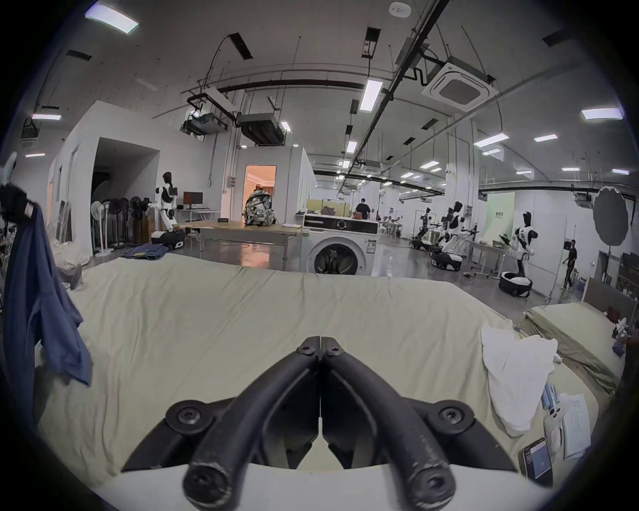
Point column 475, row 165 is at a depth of 15.3 feet.
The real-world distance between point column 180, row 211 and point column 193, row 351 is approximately 18.7 feet.
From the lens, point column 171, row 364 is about 0.9 feet away.
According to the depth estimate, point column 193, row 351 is 1.1 feet from the camera.
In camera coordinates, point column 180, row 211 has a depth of 14.5 feet.
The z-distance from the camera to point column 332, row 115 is 21.3 feet.
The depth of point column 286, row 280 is 2.6 feet.
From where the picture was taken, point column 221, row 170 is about 17.2 feet away.
